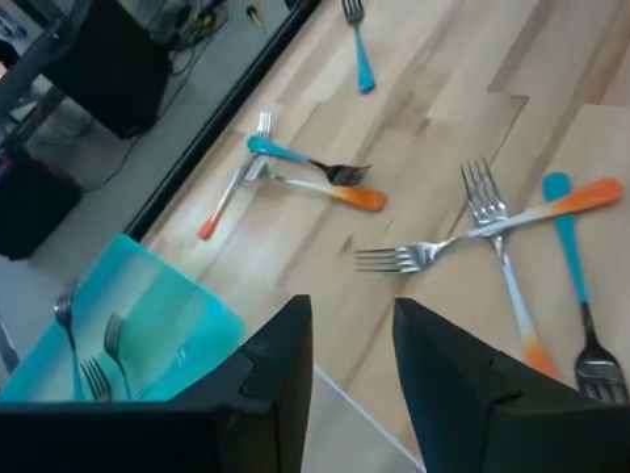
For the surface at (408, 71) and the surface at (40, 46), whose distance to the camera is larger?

The surface at (40, 46) is the more distant one.

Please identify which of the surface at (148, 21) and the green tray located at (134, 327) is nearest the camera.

The green tray located at (134, 327) is the nearer one.

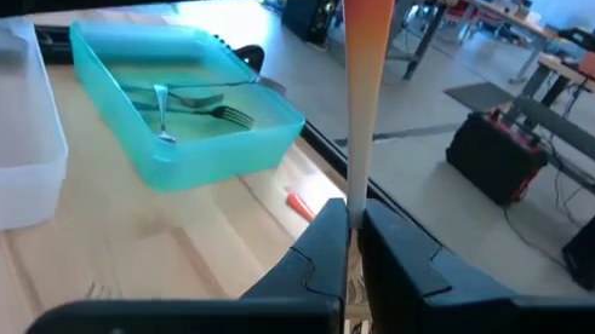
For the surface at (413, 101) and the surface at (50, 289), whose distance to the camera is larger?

The surface at (413, 101) is the more distant one.

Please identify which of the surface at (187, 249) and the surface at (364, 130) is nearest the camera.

The surface at (364, 130) is the nearer one.

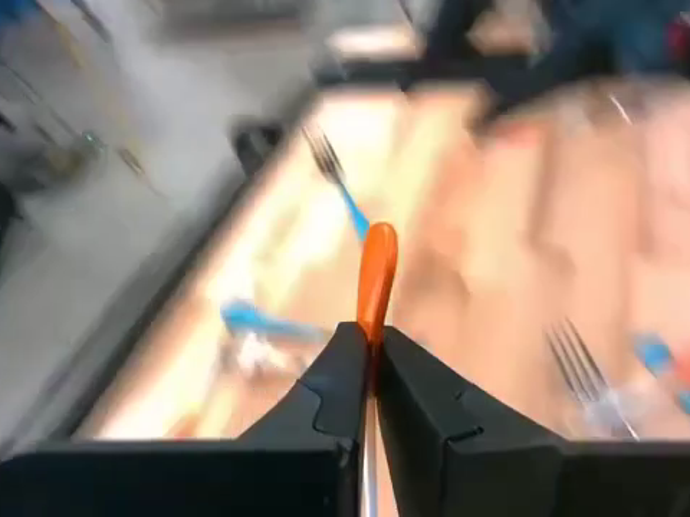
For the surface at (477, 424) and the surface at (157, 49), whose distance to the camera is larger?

The surface at (157, 49) is the more distant one.

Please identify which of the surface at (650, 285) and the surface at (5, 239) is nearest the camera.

The surface at (650, 285) is the nearer one.

